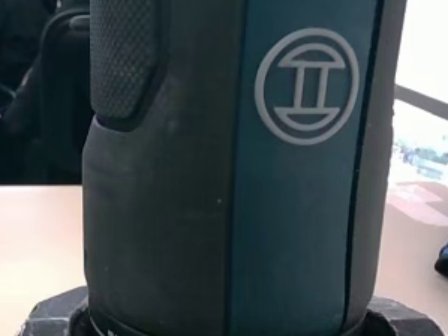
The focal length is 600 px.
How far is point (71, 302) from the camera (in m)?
0.083
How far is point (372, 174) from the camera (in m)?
0.067
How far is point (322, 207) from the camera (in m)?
0.065
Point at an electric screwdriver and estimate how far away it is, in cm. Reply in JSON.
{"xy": [244, 47], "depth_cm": 5.9}
